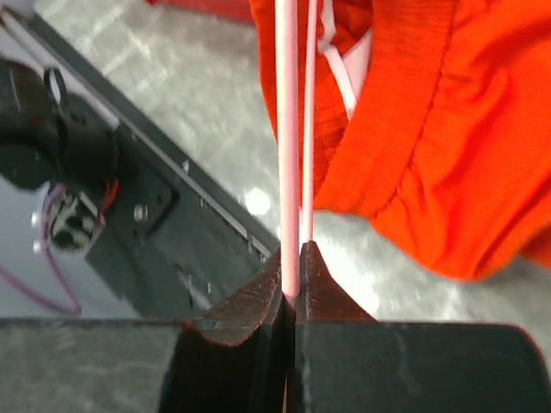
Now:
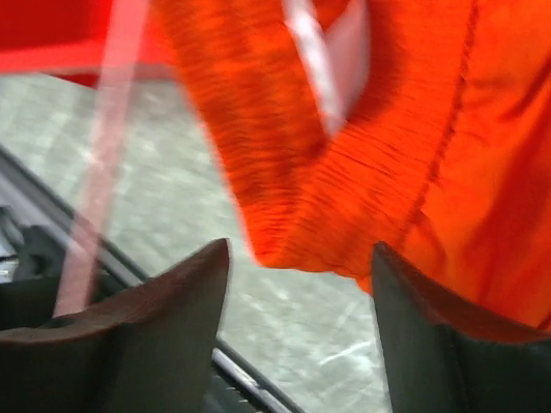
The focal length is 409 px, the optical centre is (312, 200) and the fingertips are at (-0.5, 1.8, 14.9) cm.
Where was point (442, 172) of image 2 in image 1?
[425, 133]
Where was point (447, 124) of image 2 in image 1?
[430, 102]
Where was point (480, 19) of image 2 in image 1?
[454, 31]
